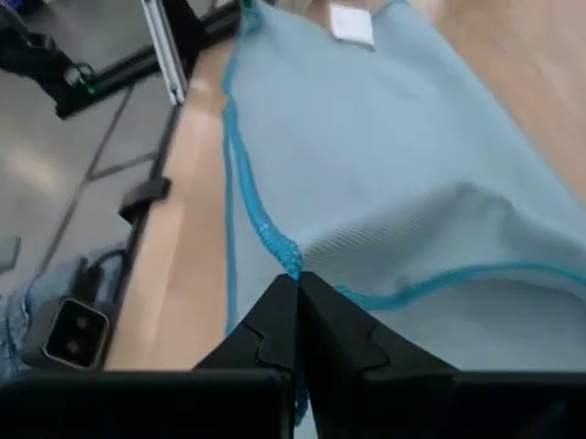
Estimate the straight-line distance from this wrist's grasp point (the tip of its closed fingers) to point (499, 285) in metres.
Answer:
0.135

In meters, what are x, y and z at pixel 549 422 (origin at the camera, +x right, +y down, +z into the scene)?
(0.023, 0.019, 0.038)

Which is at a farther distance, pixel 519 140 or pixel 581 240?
pixel 519 140

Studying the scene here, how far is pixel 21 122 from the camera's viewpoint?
3508 mm

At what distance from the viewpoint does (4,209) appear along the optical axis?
2569 mm

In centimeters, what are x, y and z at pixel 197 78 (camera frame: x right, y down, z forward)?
(-12.3, -18.0, 49.7)

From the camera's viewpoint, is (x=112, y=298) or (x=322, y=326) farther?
(x=112, y=298)

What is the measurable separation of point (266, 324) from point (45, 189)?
9.534ft

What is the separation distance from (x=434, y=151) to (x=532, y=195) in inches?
2.46

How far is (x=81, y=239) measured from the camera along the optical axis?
1.927m

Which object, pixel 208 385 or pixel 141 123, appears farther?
pixel 141 123

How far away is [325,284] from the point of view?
97 millimetres

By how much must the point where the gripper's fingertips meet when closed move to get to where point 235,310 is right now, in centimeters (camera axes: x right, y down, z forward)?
(-3.9, 4.1, 15.0)

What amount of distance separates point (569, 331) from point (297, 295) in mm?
151

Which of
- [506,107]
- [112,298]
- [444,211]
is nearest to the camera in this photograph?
[444,211]

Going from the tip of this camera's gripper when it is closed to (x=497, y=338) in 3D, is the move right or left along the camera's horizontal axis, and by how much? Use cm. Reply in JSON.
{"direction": "right", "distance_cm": 9.2}

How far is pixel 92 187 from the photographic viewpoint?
7.255ft

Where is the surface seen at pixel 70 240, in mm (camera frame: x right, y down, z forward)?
(-1174, 113, 1973)

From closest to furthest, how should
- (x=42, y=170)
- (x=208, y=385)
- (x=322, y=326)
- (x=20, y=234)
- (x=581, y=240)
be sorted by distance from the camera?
1. (x=208, y=385)
2. (x=322, y=326)
3. (x=581, y=240)
4. (x=20, y=234)
5. (x=42, y=170)

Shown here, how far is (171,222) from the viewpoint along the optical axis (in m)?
0.345

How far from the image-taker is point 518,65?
0.285m

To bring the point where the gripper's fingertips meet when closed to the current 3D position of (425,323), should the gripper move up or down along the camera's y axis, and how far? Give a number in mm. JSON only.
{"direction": "down", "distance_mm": 33}

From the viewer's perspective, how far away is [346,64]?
0.330 m

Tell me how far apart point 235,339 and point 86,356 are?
0.823 feet

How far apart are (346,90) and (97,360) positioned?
0.273 meters

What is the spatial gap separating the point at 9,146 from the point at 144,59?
3.584 m

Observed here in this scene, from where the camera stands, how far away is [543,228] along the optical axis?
195 mm
